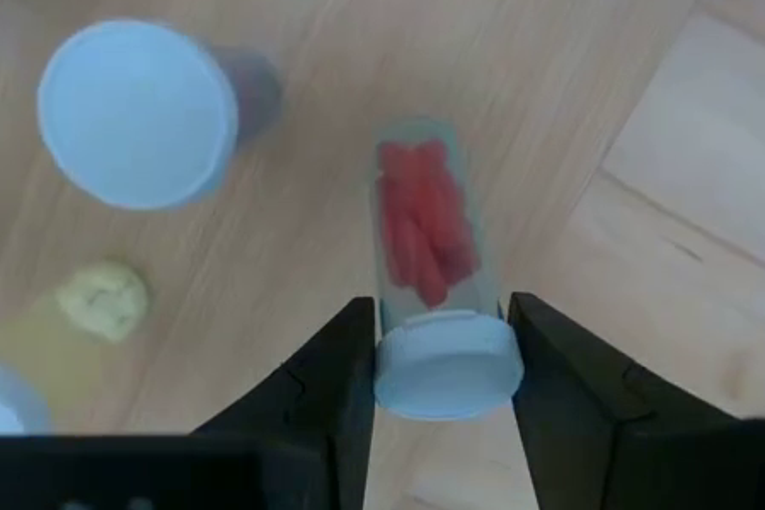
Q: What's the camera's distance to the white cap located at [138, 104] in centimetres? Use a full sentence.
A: In this image, the depth of the white cap located at [138, 104] is roughly 7.6 centimeters.
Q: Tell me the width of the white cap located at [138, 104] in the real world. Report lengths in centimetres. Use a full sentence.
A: The real-world width of the white cap located at [138, 104] is close to 2.8 centimeters.
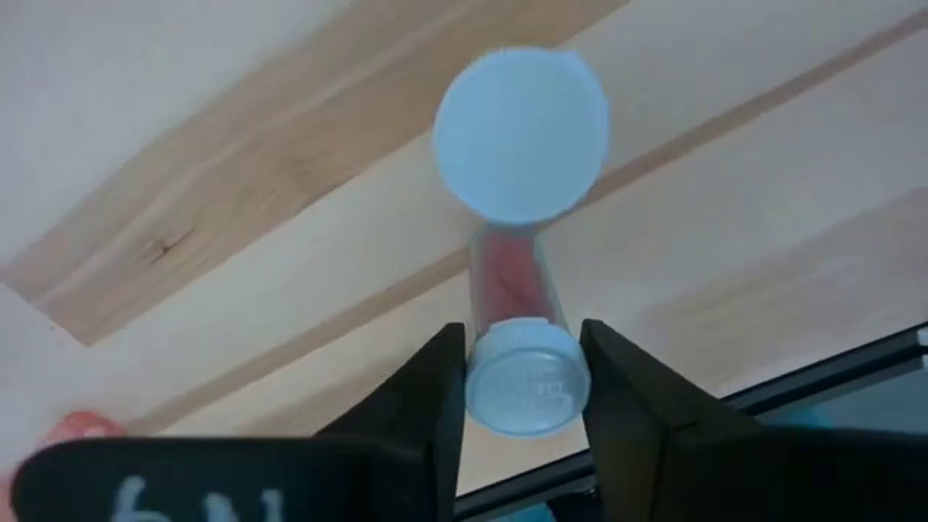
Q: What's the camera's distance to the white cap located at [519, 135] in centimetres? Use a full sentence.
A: In this image, the depth of the white cap located at [519, 135] is roughly 6.6 centimeters.
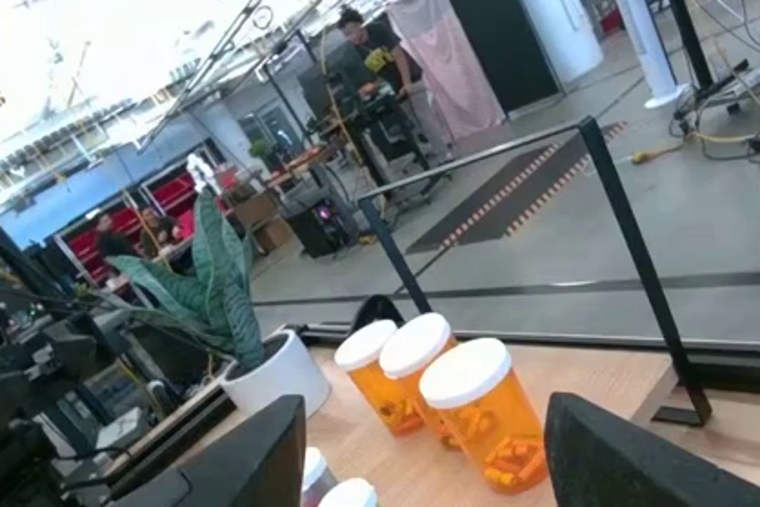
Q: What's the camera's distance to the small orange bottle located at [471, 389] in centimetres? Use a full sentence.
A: In this image, the depth of the small orange bottle located at [471, 389] is roughly 26.7 centimeters.
